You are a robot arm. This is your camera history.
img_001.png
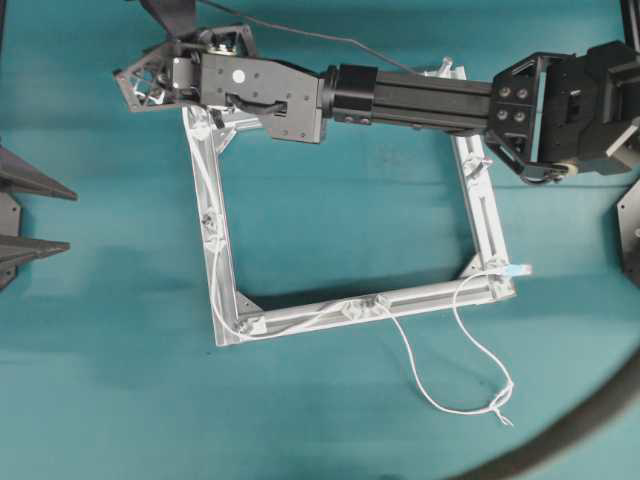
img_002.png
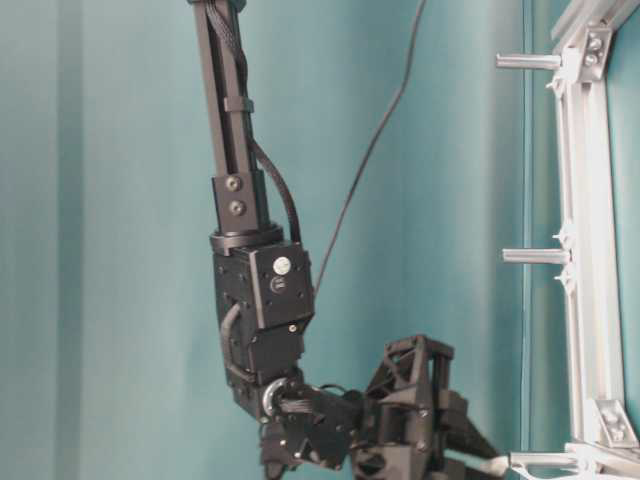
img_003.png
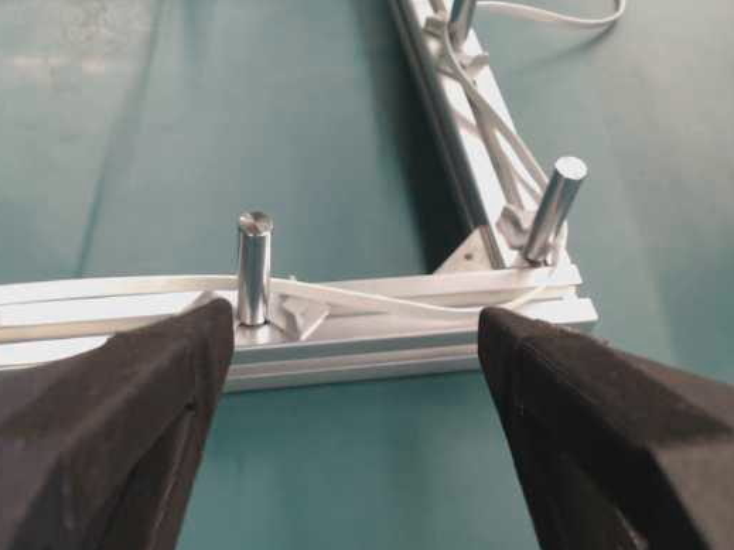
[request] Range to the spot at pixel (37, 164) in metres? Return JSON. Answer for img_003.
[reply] {"estimate_m": 0.430}
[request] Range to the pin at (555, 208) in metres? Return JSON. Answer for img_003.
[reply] {"estimate_m": 0.362}
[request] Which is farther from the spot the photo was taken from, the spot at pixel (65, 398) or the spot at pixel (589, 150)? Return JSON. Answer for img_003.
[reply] {"estimate": "spot at pixel (589, 150)"}
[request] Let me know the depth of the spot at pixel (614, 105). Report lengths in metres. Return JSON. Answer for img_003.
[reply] {"estimate_m": 0.514}
